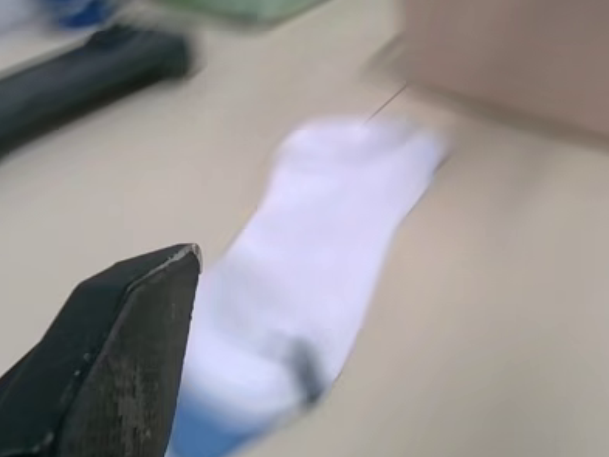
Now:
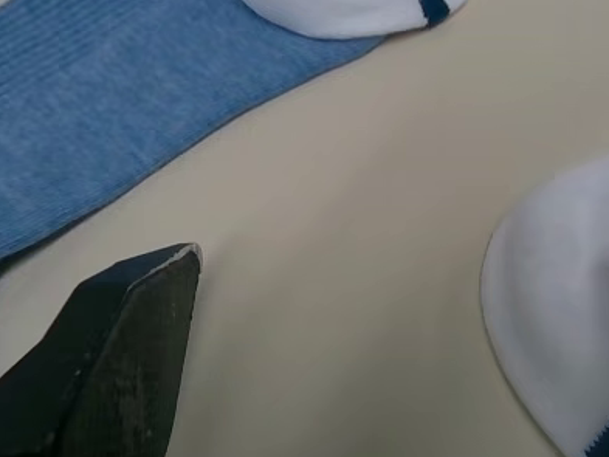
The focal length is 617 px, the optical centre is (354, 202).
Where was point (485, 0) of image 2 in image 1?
[349, 391]
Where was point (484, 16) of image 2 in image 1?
[346, 405]
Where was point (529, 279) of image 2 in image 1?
out of view
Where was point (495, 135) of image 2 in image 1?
out of view
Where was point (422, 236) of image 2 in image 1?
out of view
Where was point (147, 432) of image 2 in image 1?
on the gripper
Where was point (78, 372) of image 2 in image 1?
on the gripper
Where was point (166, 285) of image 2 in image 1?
on the gripper
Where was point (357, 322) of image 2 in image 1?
out of view
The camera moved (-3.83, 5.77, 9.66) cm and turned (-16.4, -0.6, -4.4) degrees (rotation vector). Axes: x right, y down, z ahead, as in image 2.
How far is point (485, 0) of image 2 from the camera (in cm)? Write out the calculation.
Match in image 1: (349, 391)
Lens distortion: small
With the camera's turn undone = (349, 391) rotated by (16.4, 0.6, 4.4) degrees = (348, 208)
Parallax in y = 208 - 0 = 208 px
Pixels from centre = 208 - 202 = 6 px
Depth = (focal length × move down - pixels from centre × move ahead) / parallax = (617 × 5.77 - 6 × 9.66) / 208 = (3560.09 - 57.96) / 208 = 3502.13 / 208 = 16.8 cm
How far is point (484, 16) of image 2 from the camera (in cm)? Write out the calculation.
Match in image 1: (346, 405)
Lens distortion: small
With the camera's turn undone = (346, 405) rotated by (16.4, 0.6, 4.4) degrees = (345, 221)
Parallax in y = 221 - 16 = 205 px
Pixels from centre = 221 - 202 = 19 px
Depth = (focal length × move down - pixels from centre × move ahead) / parallax = (617 × 5.77 - 19 × 9.66) / 205 = (3560.09 - 183.54) / 205 = 3376.55 / 205 = 16.5 cm
